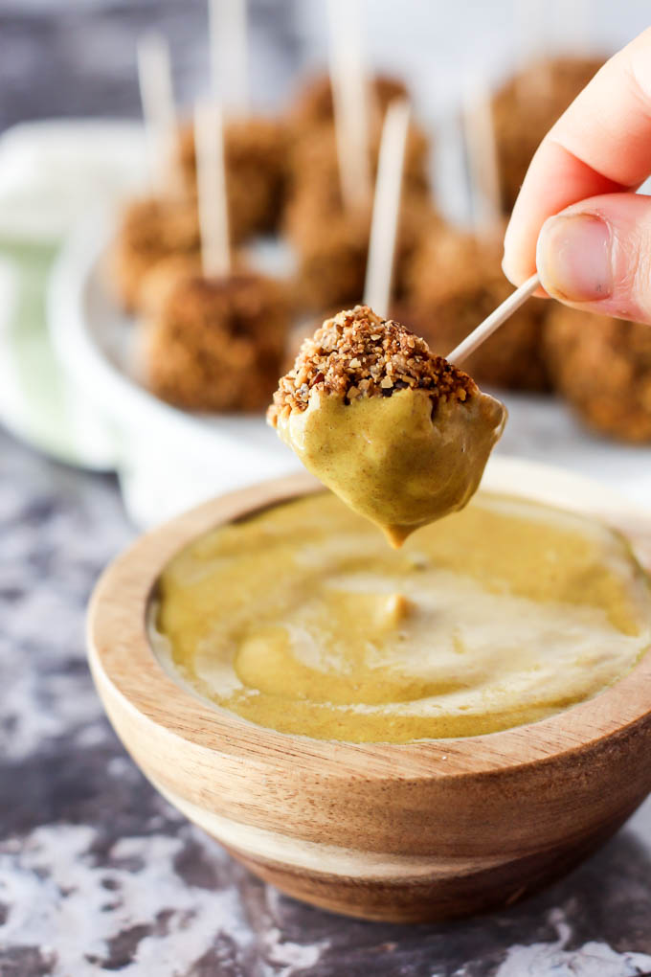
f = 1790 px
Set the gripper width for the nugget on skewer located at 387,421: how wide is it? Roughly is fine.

3 cm

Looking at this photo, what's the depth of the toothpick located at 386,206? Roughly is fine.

38 cm

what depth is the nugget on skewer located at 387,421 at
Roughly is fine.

22 cm

